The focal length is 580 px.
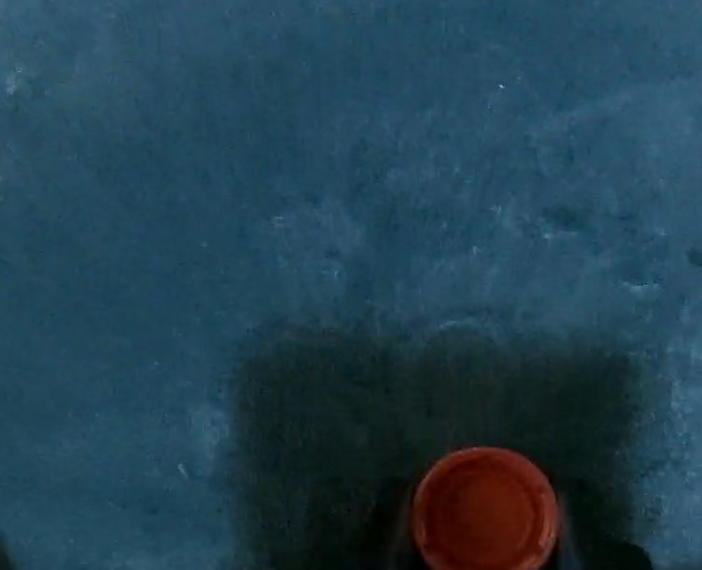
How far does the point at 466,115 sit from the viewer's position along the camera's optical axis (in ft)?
0.481

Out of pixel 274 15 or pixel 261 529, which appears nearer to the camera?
pixel 261 529

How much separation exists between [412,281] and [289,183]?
42mm

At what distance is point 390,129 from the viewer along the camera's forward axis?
148 millimetres

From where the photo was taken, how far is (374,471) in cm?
12.0

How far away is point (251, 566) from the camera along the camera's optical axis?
117mm

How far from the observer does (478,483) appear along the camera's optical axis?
0.109 metres

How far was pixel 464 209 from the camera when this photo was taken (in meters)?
0.137

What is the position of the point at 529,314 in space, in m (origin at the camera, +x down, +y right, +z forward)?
(0.006, 0.040, 0.126)

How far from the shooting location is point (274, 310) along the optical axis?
0.447 feet

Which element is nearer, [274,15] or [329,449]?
[329,449]

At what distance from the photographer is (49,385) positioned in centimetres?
14.1

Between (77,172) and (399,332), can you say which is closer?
(399,332)

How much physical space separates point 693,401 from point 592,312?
32 millimetres

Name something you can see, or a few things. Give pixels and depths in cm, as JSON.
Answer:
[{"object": "dark blue blanket", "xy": [494, 101], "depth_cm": 14.7}, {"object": "red bottle cap", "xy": [483, 517], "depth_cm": 10.6}]

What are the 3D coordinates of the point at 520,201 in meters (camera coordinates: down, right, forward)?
(-0.021, 0.041, 0.136)

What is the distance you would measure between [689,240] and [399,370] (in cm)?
7.9

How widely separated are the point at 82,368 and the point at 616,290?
5.35 inches
